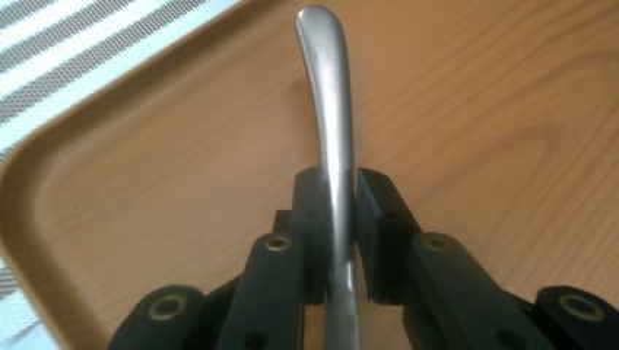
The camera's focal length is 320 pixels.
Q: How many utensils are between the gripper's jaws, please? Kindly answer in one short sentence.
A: There is one utensil between the jaws.
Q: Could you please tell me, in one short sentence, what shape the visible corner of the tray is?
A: The visible corner of the tray is rounded.
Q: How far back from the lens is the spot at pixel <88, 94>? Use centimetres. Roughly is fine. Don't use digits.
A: Fifteen centimetres.
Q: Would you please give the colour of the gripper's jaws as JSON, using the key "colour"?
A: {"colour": "black"}
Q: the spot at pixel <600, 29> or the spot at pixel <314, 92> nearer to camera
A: The spot at pixel <314, 92>.
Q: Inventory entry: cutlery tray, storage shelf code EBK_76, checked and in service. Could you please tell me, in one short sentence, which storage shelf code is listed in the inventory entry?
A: The listed storage shelf code is EBK_76.
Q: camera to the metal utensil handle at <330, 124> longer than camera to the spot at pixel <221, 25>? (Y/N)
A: N.
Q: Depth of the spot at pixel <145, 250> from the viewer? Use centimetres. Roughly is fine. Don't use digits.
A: Thirteen centimetres.
